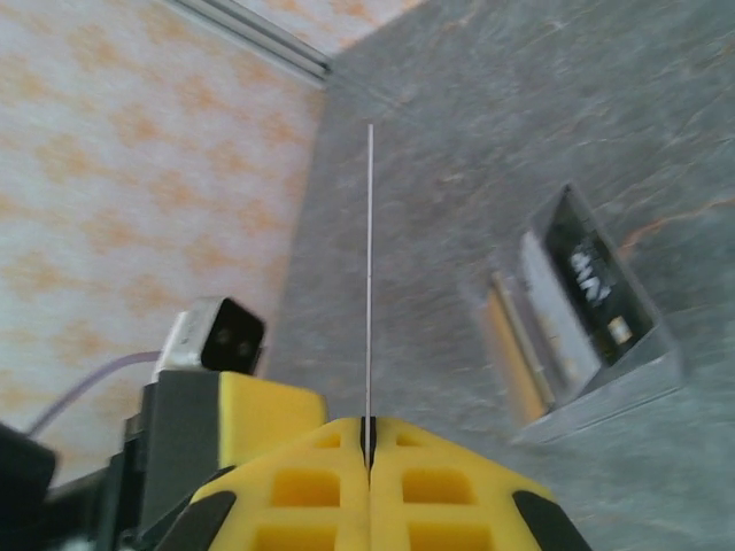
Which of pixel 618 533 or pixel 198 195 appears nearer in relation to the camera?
pixel 618 533

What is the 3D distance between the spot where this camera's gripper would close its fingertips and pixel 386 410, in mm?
325

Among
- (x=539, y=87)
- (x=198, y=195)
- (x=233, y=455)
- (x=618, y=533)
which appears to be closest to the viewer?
(x=233, y=455)

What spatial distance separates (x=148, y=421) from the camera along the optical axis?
17.4 centimetres

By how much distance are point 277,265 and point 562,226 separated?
512 mm

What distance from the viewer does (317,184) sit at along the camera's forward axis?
1.987 feet

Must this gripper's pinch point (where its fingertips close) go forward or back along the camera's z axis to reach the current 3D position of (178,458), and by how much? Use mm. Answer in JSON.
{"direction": "forward", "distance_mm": 60}

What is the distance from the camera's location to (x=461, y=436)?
33.4 cm

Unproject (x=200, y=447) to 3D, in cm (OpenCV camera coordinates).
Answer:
(-5.9, 6.0, 15.3)

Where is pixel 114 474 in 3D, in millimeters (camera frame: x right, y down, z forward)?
(-102, 80, 176)

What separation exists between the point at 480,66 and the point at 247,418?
36.8 cm

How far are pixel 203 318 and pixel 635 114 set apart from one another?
11.40 inches

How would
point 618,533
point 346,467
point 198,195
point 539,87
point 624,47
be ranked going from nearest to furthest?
point 346,467, point 618,533, point 624,47, point 539,87, point 198,195

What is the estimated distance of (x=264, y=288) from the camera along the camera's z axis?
68.1 centimetres

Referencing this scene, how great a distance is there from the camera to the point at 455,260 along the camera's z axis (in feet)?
1.24

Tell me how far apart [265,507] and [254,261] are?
2.085ft

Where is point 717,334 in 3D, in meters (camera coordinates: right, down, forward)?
(0.174, 0.032, 0.223)

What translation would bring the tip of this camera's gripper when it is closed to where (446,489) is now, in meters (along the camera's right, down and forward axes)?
(0.011, -0.001, -0.023)

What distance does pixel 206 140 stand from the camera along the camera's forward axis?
629 mm

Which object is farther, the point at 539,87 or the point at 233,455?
the point at 539,87

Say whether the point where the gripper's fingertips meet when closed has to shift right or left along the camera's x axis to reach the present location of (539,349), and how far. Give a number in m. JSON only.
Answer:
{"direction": "right", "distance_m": 0.094}

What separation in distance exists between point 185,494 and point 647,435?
0.751 ft

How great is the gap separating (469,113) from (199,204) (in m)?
0.40

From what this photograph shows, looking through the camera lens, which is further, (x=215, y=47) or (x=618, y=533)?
(x=215, y=47)

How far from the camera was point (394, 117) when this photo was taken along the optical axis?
1.620 ft

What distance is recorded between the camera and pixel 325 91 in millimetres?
648

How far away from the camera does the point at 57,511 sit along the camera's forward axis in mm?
214
